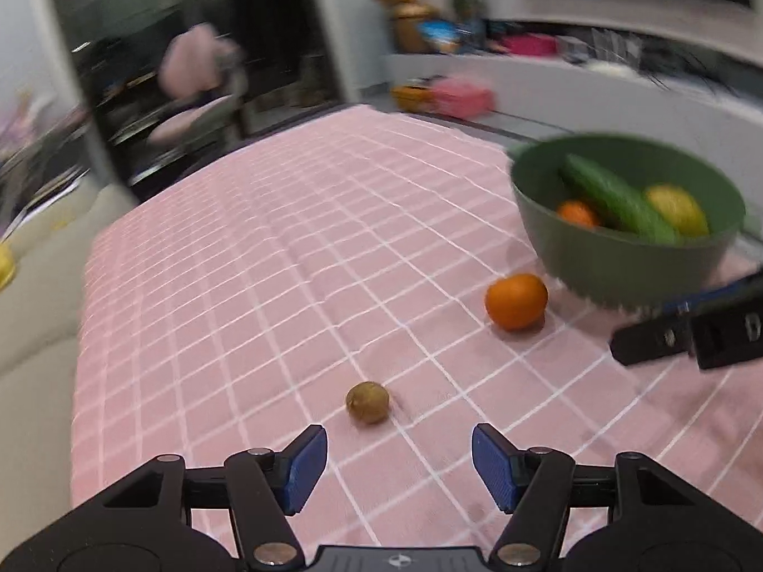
As the frame is displayed, does the orange fruit at 515,301 sit down or up from the small orange at 570,208?
Answer: Down.
Horizontally speaking, does the green perforated bowl at 611,268 need to move left or right to be in the middle of the image?
Answer: Left.
Does the width of the orange fruit at 515,301 exceed 1.8 cm? True or false?
Answer: True.
